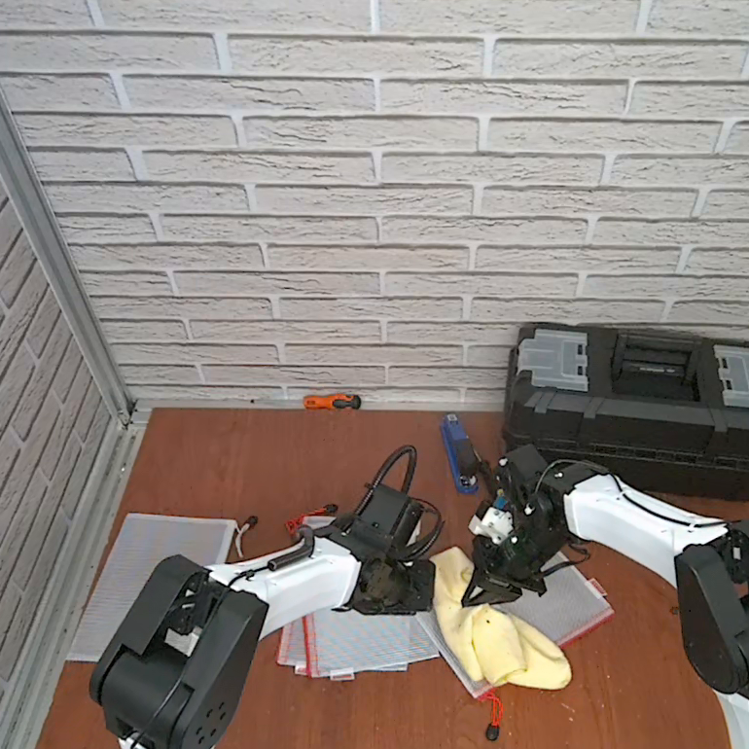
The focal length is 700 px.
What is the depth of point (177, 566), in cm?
54.6
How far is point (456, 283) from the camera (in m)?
1.088
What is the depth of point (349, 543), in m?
0.725
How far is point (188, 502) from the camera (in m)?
1.105
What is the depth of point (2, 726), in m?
0.929
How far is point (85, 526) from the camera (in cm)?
112.6
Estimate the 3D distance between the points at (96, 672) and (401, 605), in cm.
40.8
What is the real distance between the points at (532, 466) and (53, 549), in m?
0.729
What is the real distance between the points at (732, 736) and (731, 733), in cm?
0.6
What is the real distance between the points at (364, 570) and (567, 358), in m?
0.524
